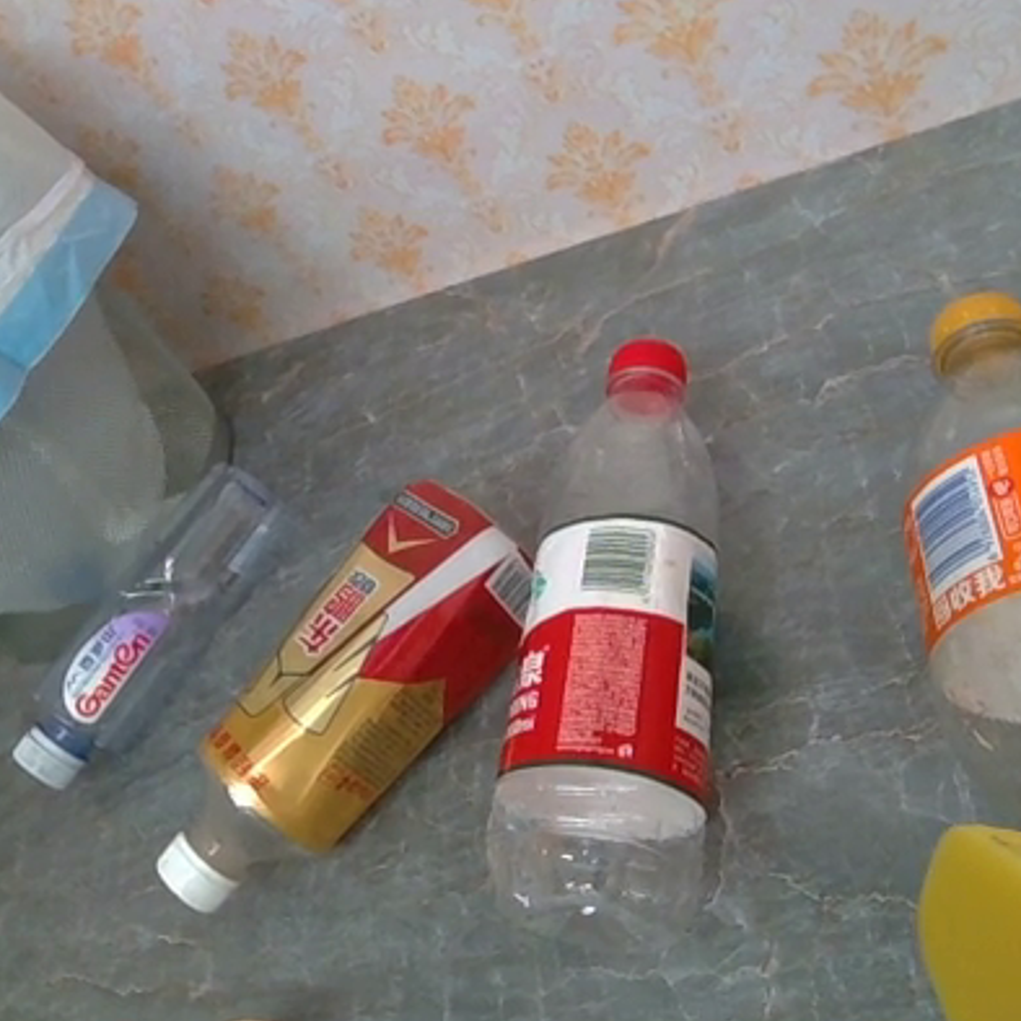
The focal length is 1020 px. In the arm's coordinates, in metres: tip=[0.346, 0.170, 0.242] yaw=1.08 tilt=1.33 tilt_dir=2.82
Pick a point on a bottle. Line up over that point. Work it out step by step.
Bottle: at (605, 765)
Spot straight below the gripper: below the picture
Offset right in the picture ≈ -0.048 m
Offset up in the picture ≈ 0.116 m
Picture right, in the arm's axes = (cos(yaw), sin(yaw)) = (cos(1.08), sin(1.08)) = (0.471, 0.882)
Picture up, in the arm's axes = (-sin(yaw), cos(yaw)) = (-0.882, 0.471)
Move = offset right × picture right + offset up × picture up = -0.048 × (0.471, 0.882) + 0.116 × (-0.882, 0.471) = (-0.125, 0.012) m
Target = tip + move = (0.346, 0.170) + (-0.125, 0.012) = (0.221, 0.182) m
Length of the move = √((-0.125)² + 0.012²) = 0.126 m
Lined up to begin with (within 0.02 m)? 0.126 ≥ 0.02, so no
